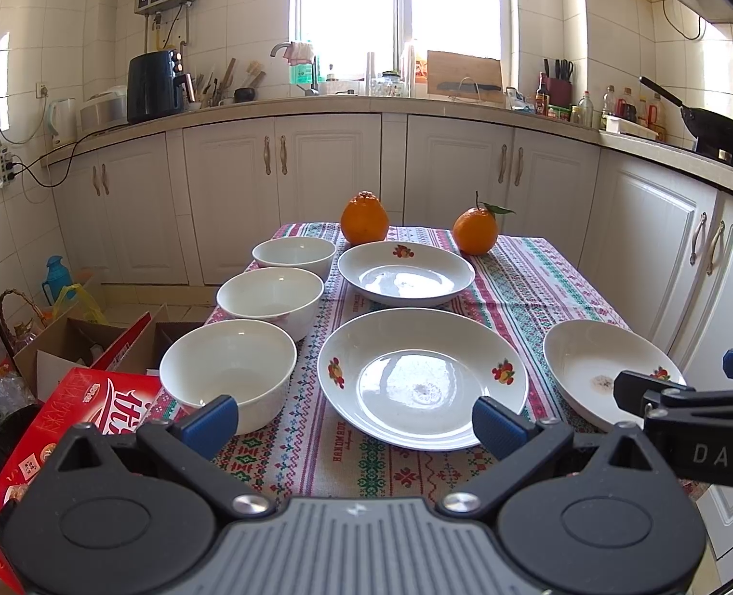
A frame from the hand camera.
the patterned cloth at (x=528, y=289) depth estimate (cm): 50
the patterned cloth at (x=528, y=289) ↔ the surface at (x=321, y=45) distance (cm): 162
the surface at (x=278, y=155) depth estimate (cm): 119
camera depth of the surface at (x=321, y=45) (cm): 144
